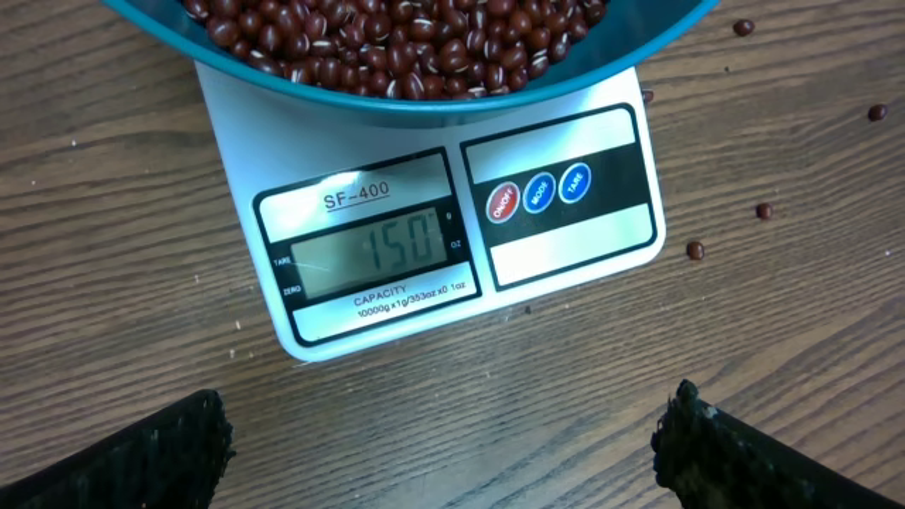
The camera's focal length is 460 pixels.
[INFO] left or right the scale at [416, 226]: Left
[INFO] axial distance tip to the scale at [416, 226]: 0.08 meters
